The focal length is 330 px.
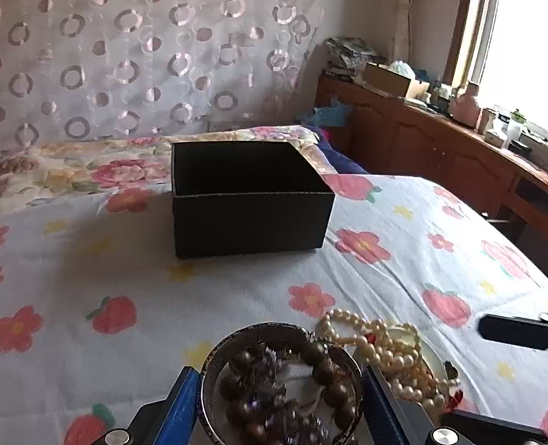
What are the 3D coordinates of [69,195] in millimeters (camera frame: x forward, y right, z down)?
(848, -595, -107)

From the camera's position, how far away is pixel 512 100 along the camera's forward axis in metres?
1.46

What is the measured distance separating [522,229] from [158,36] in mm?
2065

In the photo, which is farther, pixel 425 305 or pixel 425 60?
pixel 425 60

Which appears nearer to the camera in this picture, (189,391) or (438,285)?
(189,391)

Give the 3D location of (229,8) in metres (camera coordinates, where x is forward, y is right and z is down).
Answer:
(1.699, -0.267, -1.312)

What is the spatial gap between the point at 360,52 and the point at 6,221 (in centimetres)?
218.6

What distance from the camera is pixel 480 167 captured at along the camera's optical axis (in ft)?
4.04

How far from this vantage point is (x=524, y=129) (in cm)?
134.5

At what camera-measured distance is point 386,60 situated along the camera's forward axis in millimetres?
1999

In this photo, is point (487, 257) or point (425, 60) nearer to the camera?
point (487, 257)

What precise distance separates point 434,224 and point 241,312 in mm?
273

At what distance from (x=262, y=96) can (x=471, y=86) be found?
1.27m

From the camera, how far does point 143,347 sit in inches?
7.22

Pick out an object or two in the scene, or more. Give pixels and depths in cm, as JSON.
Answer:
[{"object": "open black box", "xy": [250, 223], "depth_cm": 25.6}, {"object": "cluttered wooden cabinet", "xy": [472, 137], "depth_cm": 125.4}, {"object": "flowered sheet", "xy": [66, 299], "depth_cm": 20.7}]

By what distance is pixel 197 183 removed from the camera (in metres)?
0.34

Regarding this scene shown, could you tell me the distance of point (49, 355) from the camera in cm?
16.4

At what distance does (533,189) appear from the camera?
107.1cm
